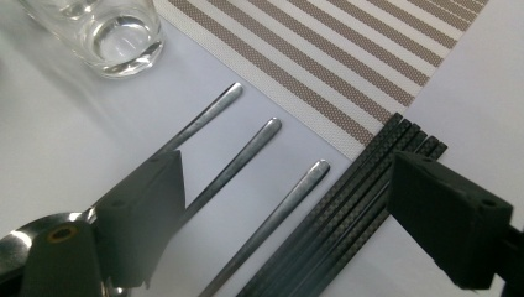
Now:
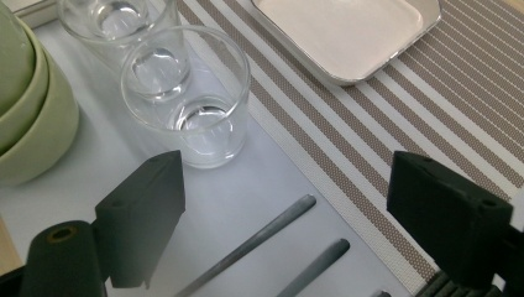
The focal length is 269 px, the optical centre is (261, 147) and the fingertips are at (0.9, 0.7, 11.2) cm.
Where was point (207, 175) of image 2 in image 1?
[125, 85]
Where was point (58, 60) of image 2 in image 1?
out of view
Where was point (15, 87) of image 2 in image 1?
out of view
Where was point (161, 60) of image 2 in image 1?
out of view
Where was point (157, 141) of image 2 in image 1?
[69, 60]
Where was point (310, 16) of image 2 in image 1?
out of view
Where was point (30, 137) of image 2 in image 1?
out of view
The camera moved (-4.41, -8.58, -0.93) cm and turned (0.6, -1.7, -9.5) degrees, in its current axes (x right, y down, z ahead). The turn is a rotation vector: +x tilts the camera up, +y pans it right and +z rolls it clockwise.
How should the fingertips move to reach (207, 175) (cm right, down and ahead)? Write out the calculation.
Match in image 1: (125, 85)
Lens distortion: small
Corrected for the turn = (125, 85) rotated by (-0.6, 1.7, 9.5) degrees = (147, 68)
Shift in y = 68 - 175 = -107 px
Pixels from centre = 68 - 147 = -79 px
Depth = (focal length × move down - pixels from centre × move ahead) / shift = (269 × (-8.58) - (-79) × (-0.93)) / (-107) = (-2308.02 - 73.47) / (-107) = -2381.49 / (-107) = 22.3 cm
Right of the camera = (x - centre x) × depth / focal length = (207 - 261) × 22.3 / 269 = -4.5 cm
Down from the camera = (y - centre y) × depth / focal length = (175 - 147) × 22.3 / 269 = 2.3 cm
From the fingertips = (right, down, depth) - fingertips = (-4.5, 2.3, 22.3) - (0.9, 0.7, 11.2) = (-5.4, 1.6, 11.1) cm
Would closing now pinch that exact spot? no
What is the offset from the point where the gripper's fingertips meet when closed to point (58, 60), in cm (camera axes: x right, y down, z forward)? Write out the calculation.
Match in image 1: out of view, so can't triangulate
Estimated depth ≈ 25.6 cm
Right of the camera ≈ -19.5 cm
Down from the camera ≈ -8.4 cm
From the fingertips = (right, down, depth) - fingertips = (-19.5, -8.4, 25.6) - (0.9, 0.7, 11.2) = (-20.4, -9.1, 14.4) cm
Would closing now pinch that exact spot? no
